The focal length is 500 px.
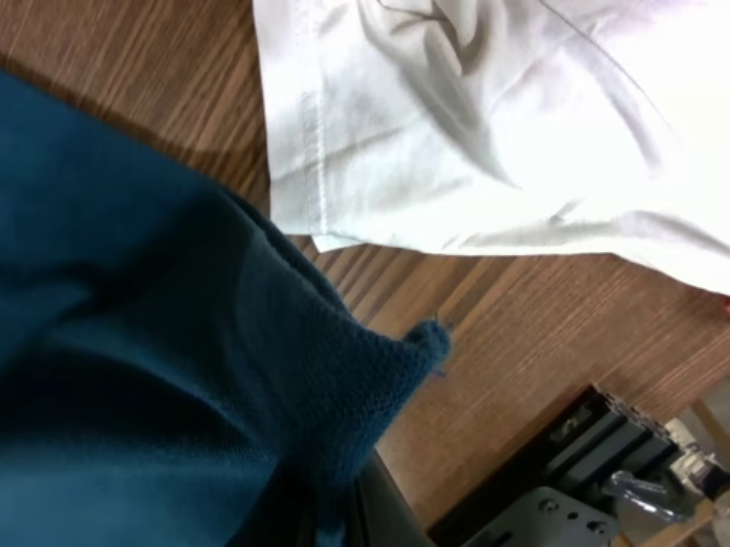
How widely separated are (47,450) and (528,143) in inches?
8.95

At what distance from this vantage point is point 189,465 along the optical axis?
19.3 centimetres

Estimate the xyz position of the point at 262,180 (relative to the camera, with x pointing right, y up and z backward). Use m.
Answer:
(-0.042, 0.038, -0.198)

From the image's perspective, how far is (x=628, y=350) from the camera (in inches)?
10.02

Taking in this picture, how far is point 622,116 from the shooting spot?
178 mm

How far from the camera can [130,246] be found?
20.0 centimetres

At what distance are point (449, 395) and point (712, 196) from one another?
0.475ft

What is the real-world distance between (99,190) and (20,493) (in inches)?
5.48

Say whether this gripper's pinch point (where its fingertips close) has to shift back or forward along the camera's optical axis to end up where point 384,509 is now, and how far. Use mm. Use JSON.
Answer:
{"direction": "back", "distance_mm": 32}

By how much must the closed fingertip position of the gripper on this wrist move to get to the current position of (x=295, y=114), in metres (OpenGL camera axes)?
(-0.020, 0.093, -0.084)

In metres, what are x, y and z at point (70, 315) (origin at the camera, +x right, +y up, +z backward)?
(-0.127, -0.018, -0.206)

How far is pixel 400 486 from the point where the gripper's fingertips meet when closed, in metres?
0.219

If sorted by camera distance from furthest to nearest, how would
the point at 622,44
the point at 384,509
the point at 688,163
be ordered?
the point at 688,163 > the point at 622,44 > the point at 384,509

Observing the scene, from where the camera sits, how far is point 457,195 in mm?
196

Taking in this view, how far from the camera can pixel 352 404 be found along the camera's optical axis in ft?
0.269

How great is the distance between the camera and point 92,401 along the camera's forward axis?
202 millimetres

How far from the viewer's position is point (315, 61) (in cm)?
16.9

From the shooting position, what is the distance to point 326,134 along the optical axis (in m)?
0.181

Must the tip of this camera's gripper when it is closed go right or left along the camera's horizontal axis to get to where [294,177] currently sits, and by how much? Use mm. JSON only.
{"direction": "left", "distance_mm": 22}

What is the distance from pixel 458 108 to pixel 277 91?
0.211 ft

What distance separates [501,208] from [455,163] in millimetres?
28

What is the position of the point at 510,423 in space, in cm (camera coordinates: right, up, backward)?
(7.9, -8.2, -27.3)

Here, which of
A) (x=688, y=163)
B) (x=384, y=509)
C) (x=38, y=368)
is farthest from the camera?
(x=38, y=368)

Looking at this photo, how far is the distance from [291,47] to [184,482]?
0.565 ft

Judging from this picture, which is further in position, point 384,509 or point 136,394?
point 136,394

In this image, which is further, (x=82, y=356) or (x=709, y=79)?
(x=82, y=356)

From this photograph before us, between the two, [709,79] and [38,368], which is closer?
[709,79]
